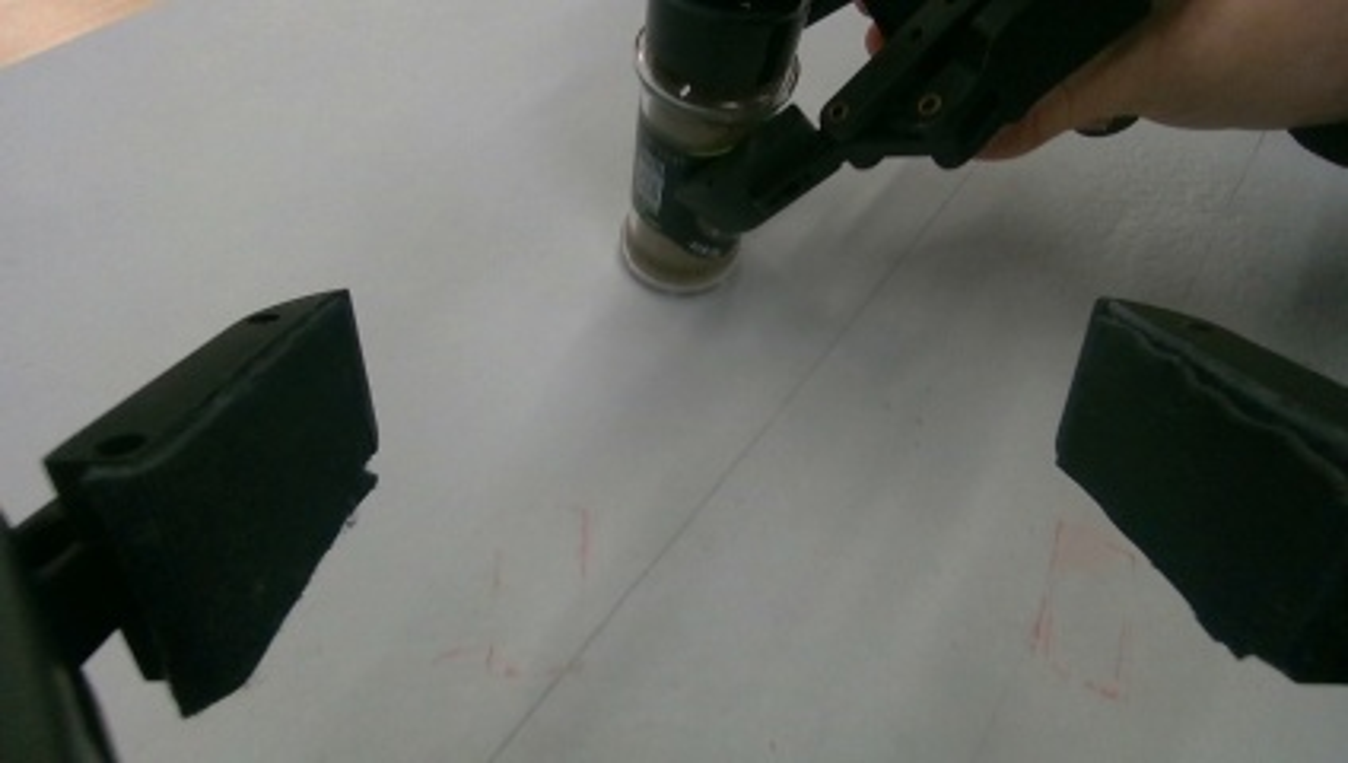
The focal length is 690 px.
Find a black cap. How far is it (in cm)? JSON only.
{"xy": [716, 39], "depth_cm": 15.1}
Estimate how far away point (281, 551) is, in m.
0.07
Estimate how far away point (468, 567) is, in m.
0.18
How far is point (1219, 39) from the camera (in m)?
0.16
